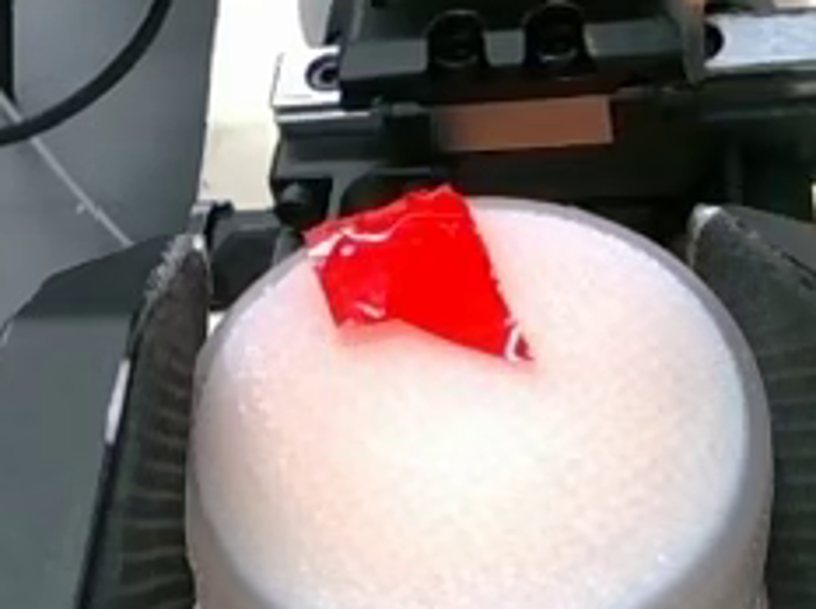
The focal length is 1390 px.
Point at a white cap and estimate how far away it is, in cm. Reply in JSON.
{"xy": [481, 572], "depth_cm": 7.7}
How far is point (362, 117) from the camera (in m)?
0.139
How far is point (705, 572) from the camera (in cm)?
7.8
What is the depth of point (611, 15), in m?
0.134
